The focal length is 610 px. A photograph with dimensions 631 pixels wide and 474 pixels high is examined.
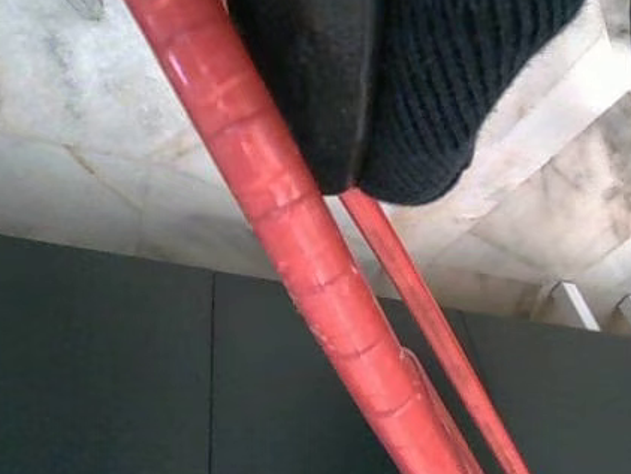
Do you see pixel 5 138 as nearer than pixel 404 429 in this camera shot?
No

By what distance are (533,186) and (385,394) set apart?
3.369 feet

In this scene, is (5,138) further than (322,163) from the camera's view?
Yes

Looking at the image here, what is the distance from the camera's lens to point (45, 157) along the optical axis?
36.37 inches

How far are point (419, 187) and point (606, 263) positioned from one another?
126.0 centimetres

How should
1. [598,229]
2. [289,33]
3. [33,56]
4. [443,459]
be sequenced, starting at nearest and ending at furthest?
1. [289,33]
2. [443,459]
3. [33,56]
4. [598,229]

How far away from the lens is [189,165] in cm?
94.5

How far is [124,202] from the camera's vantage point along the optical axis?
0.99 m

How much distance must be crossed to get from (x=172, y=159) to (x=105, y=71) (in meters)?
0.17

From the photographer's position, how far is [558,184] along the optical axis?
1.03 meters

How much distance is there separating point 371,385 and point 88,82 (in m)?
0.86

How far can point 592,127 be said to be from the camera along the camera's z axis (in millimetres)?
961

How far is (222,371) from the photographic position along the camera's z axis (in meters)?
0.71

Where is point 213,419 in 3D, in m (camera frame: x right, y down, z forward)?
(-0.110, 0.194, 0.670)

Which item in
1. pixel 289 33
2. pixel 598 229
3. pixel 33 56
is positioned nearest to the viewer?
pixel 289 33

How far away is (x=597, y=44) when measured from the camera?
865 mm

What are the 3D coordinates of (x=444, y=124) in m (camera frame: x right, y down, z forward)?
(0.014, -0.012, 0.063)

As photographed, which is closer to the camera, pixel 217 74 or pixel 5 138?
pixel 217 74

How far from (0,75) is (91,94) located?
0.391ft

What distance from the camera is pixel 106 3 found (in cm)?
76.7

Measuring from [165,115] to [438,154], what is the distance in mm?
864

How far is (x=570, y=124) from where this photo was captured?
95.4cm

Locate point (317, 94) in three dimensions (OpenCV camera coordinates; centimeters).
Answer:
(0.0, -1.5, 6.2)
